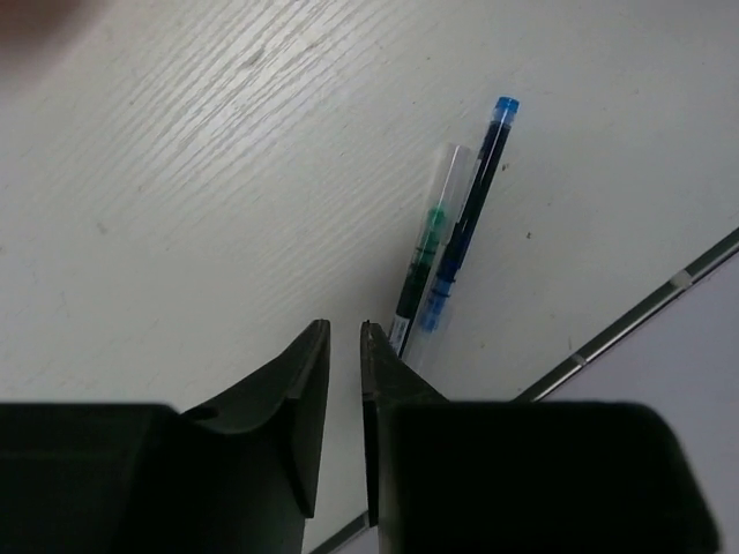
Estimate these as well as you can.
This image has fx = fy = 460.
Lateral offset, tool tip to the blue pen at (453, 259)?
4.9 centimetres to the right
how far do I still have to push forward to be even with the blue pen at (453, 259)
6.4 centimetres
